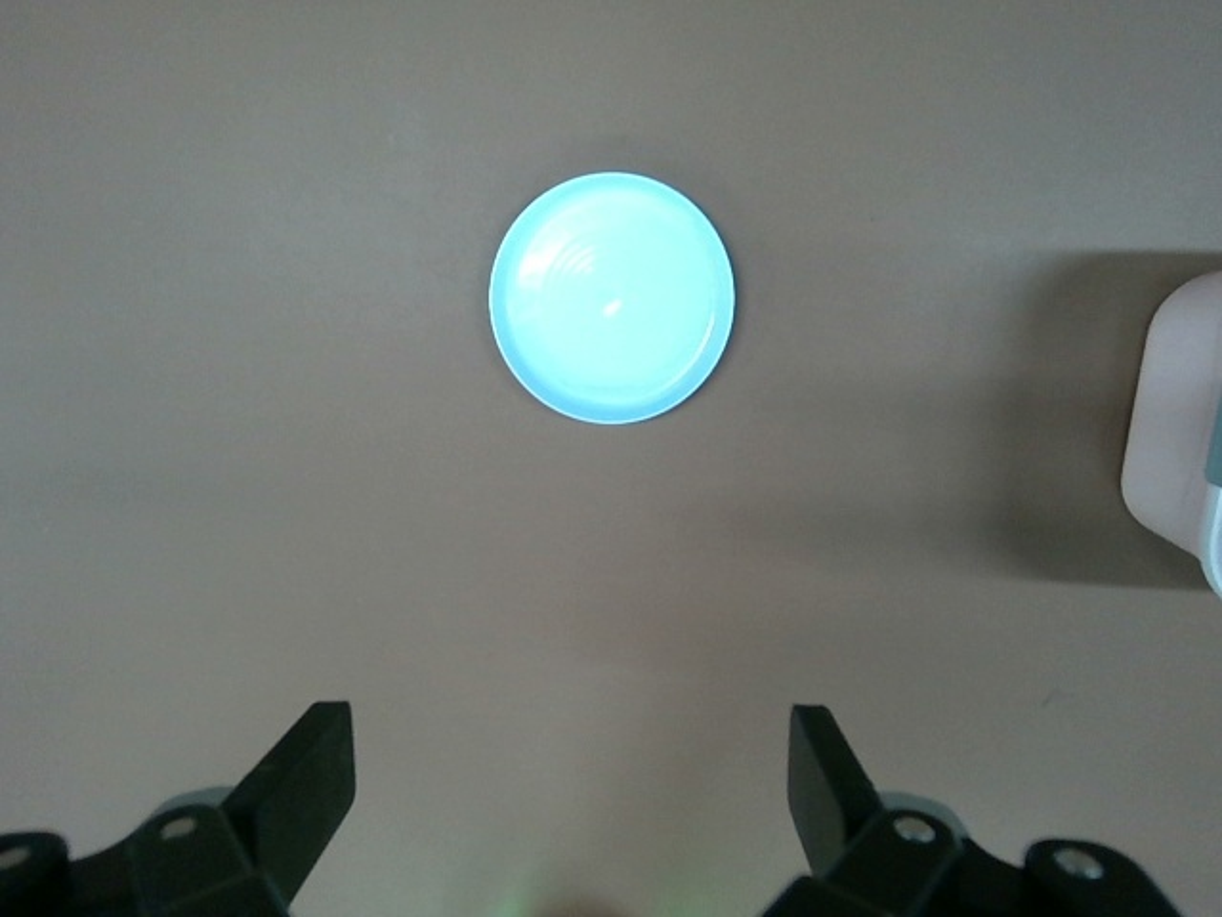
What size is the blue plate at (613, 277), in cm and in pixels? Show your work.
Real size ≈ 18.4 cm
Opposite edges: (611, 174), (611, 423)
Size in pixels = 423 - 174 = 249 px
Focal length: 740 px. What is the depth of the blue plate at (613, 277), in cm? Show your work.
Depth = focal length · real size / size in pixels = 740 · 18.4 / 249 = 54.7 cm
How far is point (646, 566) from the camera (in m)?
0.617
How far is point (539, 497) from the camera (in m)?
0.612
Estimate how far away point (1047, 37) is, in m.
0.512
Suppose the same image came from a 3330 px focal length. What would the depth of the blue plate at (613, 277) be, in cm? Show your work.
Depth = focal length · real size / size in pixels = 3330 · 18.4 / 249 = 246.1 cm
